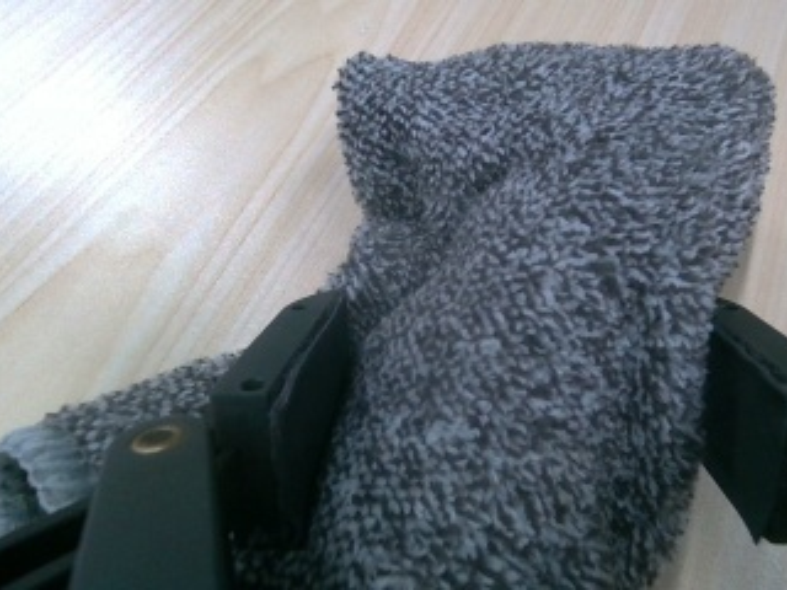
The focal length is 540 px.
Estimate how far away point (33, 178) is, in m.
0.15
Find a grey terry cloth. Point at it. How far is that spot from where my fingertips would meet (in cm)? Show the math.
Where the fingertips would meet: at (503, 330), depth ≈ 11.4 cm
Grey terry cloth: at (557, 165), depth ≈ 8.4 cm
Ahead = object depth - fingertip depth = 8.4 - 11.4 = -3.0 cm
Right of the fingertips ≈ 0.6 cm
Down from the fingertips ≈ -2.8 cm
Straight-line distance = √(ahead² + right² + down²) = √((-3.0)² + 0.6² + (-2.8)²) = 4.1 cm
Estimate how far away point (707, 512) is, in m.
0.10
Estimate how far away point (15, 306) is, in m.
0.13
